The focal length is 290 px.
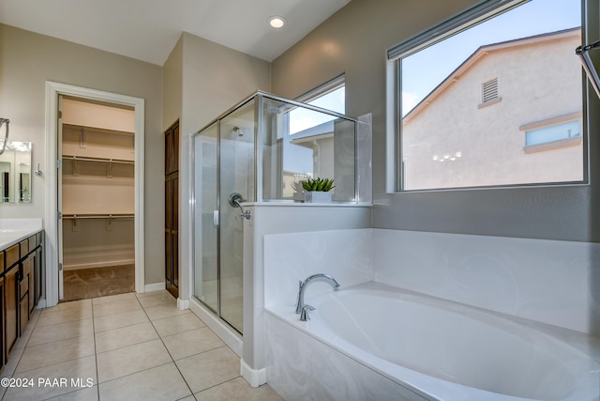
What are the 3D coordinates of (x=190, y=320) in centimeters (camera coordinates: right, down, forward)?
(-100, 110, 266)

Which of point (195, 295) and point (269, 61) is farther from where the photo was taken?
point (269, 61)

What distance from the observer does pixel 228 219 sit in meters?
2.56

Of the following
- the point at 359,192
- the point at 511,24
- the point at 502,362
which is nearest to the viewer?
the point at 502,362

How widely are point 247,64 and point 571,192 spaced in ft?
10.5

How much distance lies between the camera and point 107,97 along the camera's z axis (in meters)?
3.29

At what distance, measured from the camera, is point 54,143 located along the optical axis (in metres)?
3.01

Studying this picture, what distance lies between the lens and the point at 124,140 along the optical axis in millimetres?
4949

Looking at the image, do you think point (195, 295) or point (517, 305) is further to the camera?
point (195, 295)

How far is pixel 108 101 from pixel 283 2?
7.51 feet

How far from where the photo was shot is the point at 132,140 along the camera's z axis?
503cm

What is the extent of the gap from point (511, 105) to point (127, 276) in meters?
4.76

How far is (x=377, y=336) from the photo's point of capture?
1816 millimetres

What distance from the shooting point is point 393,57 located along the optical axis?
7.14 feet

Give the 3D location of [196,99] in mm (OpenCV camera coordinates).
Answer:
(-1074, -1050, 3006)

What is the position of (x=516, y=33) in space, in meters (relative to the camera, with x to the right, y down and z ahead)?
(1.24, -0.96, 1.67)

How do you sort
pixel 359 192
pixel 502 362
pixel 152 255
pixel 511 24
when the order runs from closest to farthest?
pixel 502 362, pixel 511 24, pixel 359 192, pixel 152 255

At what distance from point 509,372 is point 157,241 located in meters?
3.54

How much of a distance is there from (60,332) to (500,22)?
385 centimetres

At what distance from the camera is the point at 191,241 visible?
9.89 ft

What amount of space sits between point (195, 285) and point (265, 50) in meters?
2.72

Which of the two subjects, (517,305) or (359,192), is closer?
(517,305)

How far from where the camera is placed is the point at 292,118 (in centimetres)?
237
